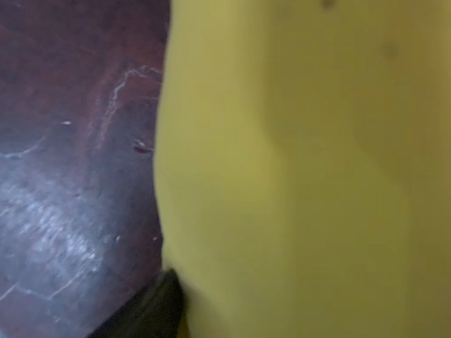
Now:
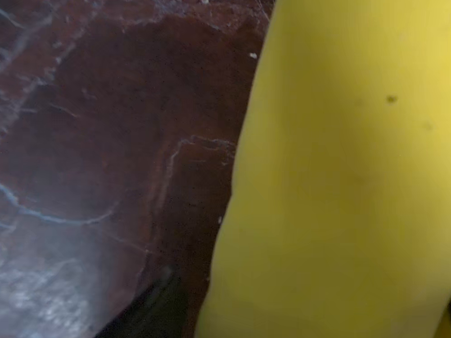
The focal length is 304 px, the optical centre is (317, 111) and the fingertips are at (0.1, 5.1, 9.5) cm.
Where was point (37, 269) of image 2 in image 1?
out of view
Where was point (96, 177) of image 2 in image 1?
[18, 104]
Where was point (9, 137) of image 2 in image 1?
out of view
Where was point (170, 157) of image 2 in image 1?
[113, 89]
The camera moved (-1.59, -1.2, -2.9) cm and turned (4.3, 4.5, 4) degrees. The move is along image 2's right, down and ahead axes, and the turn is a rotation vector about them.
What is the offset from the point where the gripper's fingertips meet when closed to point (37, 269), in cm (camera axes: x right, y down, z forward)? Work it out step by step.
Same point in image 1: out of view, so can't triangulate
Depth by eye ≈ 10.6 cm
Right of the camera ≈ -9.8 cm
Down from the camera ≈ 5.2 cm
From the fingertips = (right, down, depth) - fingertips = (-9.8, 5.2, 10.6) - (0.1, 5.1, 9.5) = (-9.9, 0.1, 1.1) cm
Is that point where the fingertips would close? no
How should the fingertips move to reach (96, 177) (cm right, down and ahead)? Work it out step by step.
Same point in image 1: (18, 104)
Lens distortion: small
Without the rotation = (18, 104) rotated by (-4.3, -4.5, -4) degrees = (-33, 151)
Parallax in x = -33 - 96 = -129 px
Pixels from centre = -33 - 317 = -350 px
Depth = (focal length · move right - pixels from centre · move ahead) / parallax = (304 · (-1.59) - (-350) · (-2.9)) / (-129) = (-483.36 - 1015) / (-129) = -1498.36 / (-129) = 11.6 cm
Right of the camera = (x - centre x) · depth / focal length = (96 - 317) · 11.6 / 304 = -8.4 cm
Down from the camera = (y - centre y) · depth / focal length = (177 - 111) · 11.6 / 304 = 2.5 cm
From the fingertips = (right, down, depth) - fingertips = (-8.4, 2.5, 11.6) - (0.1, 5.1, 9.5) = (-8.5, -2.6, 2.1) cm
Is that point where the fingertips would close? no
